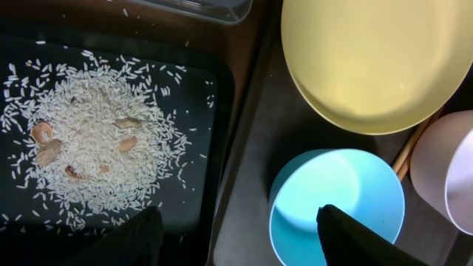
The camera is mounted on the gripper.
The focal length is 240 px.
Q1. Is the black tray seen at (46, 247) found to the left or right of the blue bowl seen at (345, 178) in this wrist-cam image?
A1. Left

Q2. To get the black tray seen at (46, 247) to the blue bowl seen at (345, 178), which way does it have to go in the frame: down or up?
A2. Up

